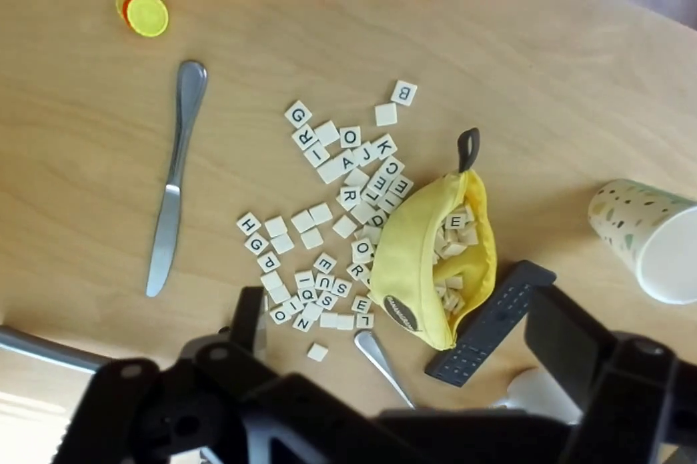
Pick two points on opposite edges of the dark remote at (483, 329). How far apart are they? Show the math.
Actual size ≈ 17.0 cm
Endpoints: (439, 380), (539, 265)
Apparent size = √((539 − 439)² + (380 − 265)²) = 152 px
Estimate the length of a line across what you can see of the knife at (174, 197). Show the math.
Actual size ≈ 23.9 cm
Endpoints: (161, 290), (194, 61)
Apparent size = √((194 − 161)² + (290 − 61)²) = 231 px
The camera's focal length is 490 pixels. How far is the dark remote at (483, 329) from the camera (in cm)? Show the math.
Depth = focal length × actual size ÷ apparent size = 490 × 17.0 ÷ 152 = 54.8 cm
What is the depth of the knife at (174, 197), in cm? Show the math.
Depth = focal length × actual size ÷ apparent size = 490 × 23.9 ÷ 231 = 50.7 cm
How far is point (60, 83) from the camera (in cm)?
44.4
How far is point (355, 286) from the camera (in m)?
0.53
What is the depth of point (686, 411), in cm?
11.3
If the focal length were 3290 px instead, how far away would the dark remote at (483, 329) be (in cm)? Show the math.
Depth = focal length × actual size ÷ apparent size = 3290 × 17.0 ÷ 152 = 368.0 cm
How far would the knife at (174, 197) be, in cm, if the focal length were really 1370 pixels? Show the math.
Depth = focal length × actual size ÷ apparent size = 1370 × 23.9 ÷ 231 = 141.7 cm
